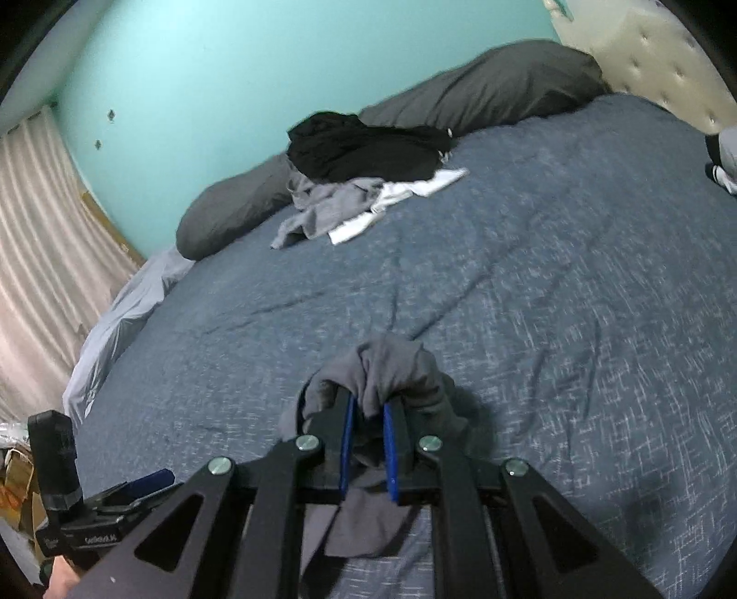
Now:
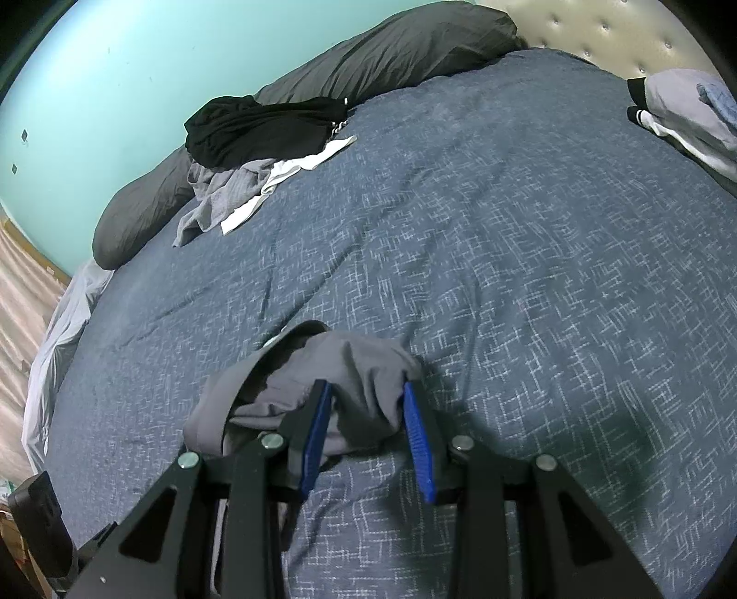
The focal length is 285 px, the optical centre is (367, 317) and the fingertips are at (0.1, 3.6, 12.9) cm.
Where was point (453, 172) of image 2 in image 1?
[569, 218]
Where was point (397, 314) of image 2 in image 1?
[531, 341]
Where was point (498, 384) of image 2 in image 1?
[612, 408]
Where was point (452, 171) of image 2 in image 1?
[567, 217]
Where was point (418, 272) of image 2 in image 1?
[544, 306]
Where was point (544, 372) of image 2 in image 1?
[647, 400]
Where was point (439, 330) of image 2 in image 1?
[566, 359]
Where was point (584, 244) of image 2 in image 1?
[676, 296]
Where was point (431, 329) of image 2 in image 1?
[560, 357]
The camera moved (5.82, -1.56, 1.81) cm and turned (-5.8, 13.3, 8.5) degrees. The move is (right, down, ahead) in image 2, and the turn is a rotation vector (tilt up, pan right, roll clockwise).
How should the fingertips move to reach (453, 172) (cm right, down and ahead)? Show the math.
Same point in image 1: (569, 218)
Lens distortion: too large to triangulate
Depth by eye ≈ 27.3 cm
Right of the camera ≈ 9.5 cm
Down from the camera ≈ -16.0 cm
Offset = (right, down, depth) - fingertips = (9.5, -16.0, 27.3) - (0.1, 3.6, 12.9) = (9.4, -19.6, 14.4) cm
Between the fingers? no
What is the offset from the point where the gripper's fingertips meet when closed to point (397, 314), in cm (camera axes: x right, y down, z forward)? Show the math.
Same point in image 1: (531, 341)
Lens distortion: too large to triangulate
Depth by eye ≈ 20.1 cm
Right of the camera = (x - centre x) × depth / focal length = (397 - 367) × 20.1 / 285 = 2.1 cm
Down from the camera = (y - centre y) × depth / focal length = (314 - 317) × 20.1 / 285 = -0.2 cm
Offset = (right, down, depth) - fingertips = (2.1, -0.2, 20.1) - (0.1, 3.6, 12.9) = (2.0, -3.8, 7.2) cm
Between the fingers? no
